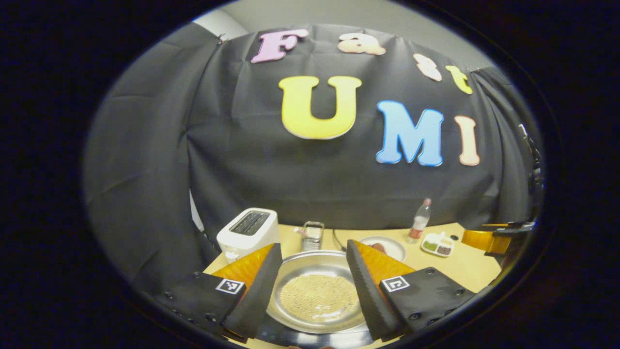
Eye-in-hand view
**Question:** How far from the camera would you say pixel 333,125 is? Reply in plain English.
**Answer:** Along the camera's viewing axis, pixel 333,125 is 59.9 centimeters out.

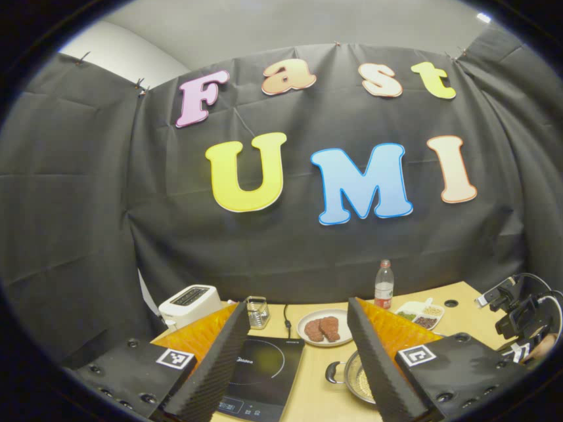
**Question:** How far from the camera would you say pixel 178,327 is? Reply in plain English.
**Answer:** Along the camera's viewing axis, pixel 178,327 is 50.0 centimeters out.

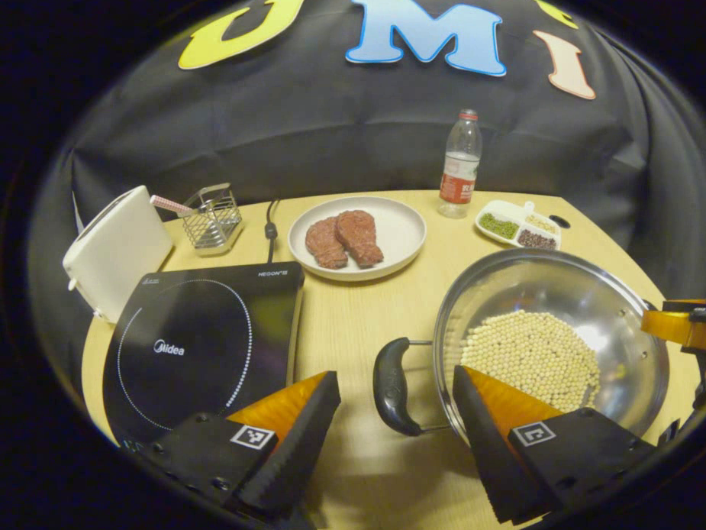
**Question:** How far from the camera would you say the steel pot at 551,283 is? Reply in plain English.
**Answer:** Along the camera's viewing axis, the steel pot at 551,283 is 22.2 centimeters out.

